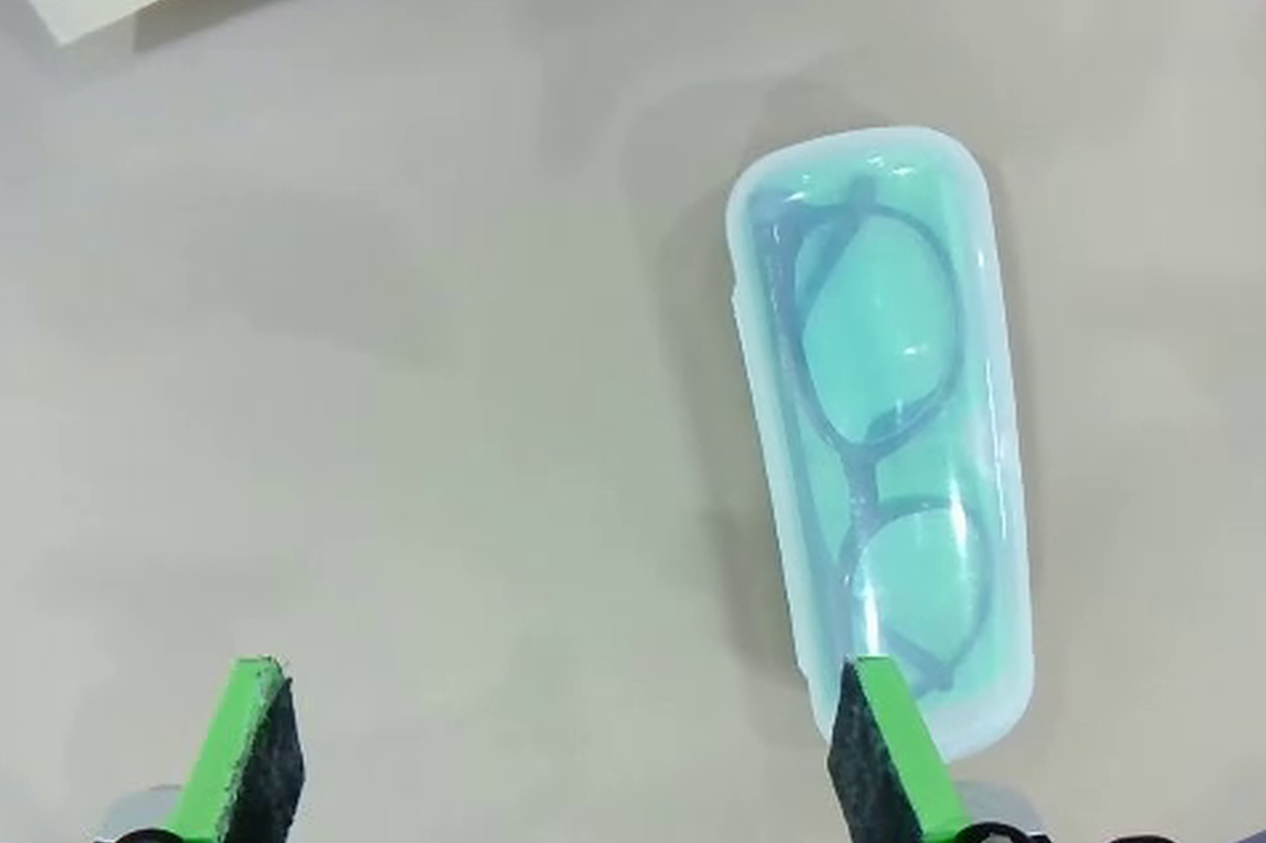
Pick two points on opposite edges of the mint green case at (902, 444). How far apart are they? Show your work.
Actual size ≈ 6.7 cm
Edge pixels: (765, 464), (1018, 429)
Size in the image = √((1018 − 765)² + (464 − 429)²) = 255 px
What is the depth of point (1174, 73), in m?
0.21
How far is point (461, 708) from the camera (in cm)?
27.9
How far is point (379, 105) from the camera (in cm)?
22.8
